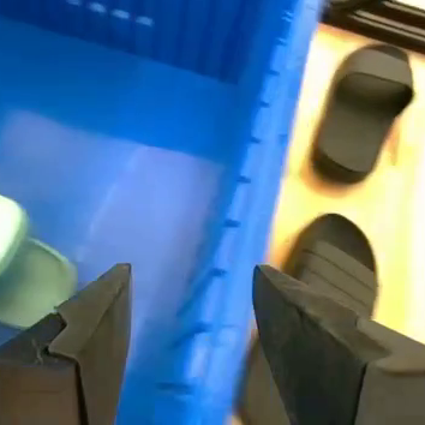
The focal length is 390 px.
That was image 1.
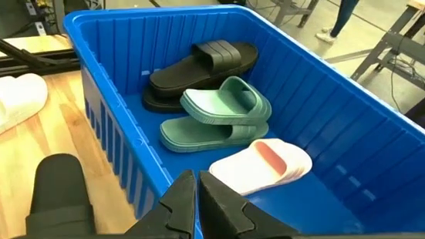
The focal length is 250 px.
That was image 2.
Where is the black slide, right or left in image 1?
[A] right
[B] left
[A] right
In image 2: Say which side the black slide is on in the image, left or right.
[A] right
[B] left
[B] left
